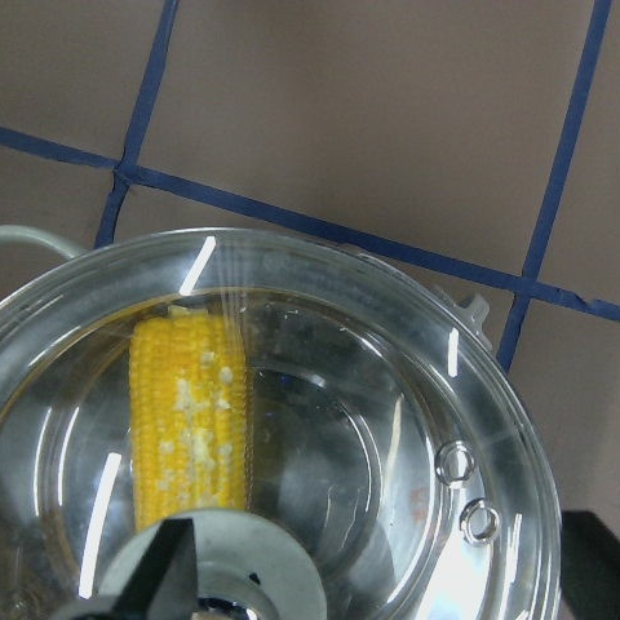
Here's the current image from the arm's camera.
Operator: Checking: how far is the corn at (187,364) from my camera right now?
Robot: 22.9 cm
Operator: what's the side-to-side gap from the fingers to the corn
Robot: 6.6 cm left
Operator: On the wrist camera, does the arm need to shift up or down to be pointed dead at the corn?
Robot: up
